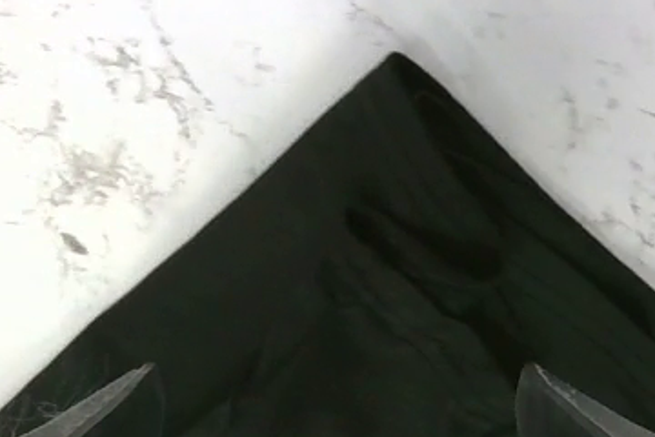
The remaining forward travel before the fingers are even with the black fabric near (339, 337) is 0.059m.
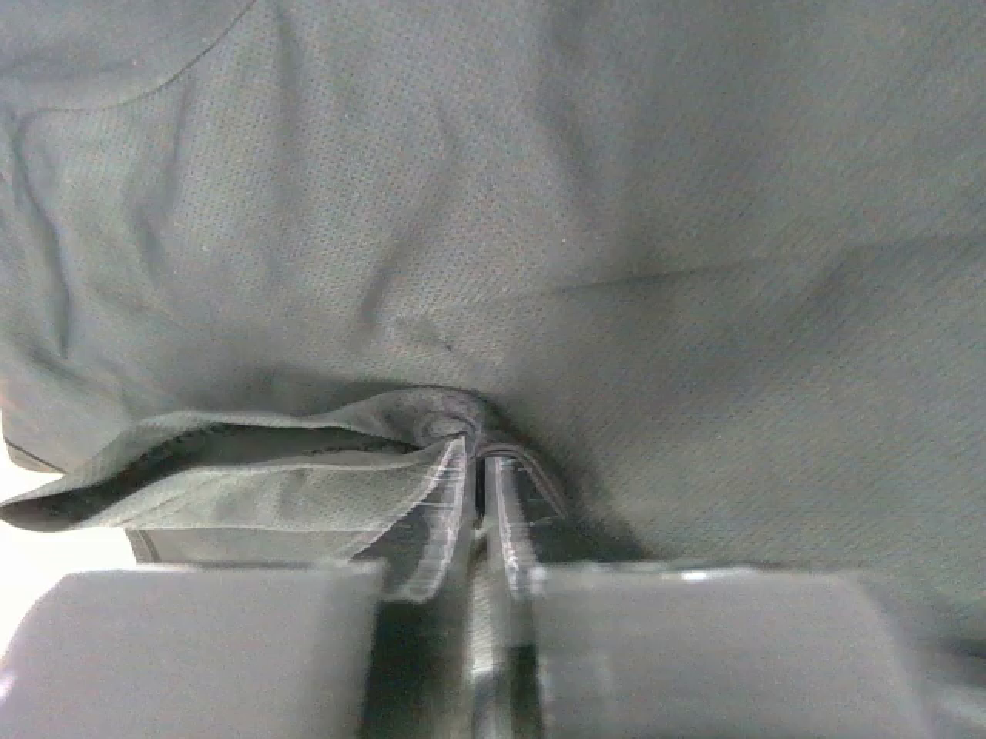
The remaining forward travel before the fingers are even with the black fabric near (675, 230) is 0.018m.
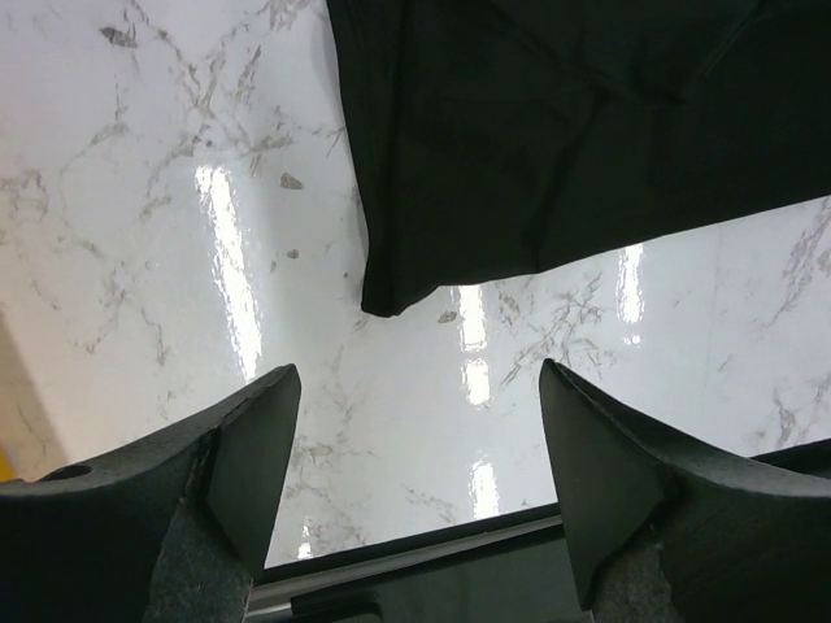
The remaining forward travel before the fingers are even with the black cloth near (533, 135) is 0.146m.
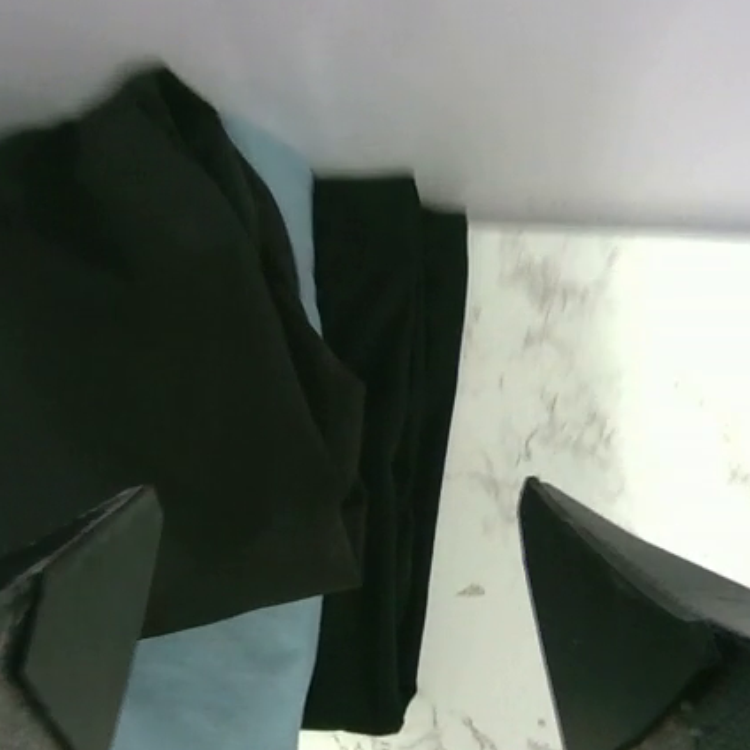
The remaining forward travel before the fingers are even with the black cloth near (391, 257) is 0.180m.
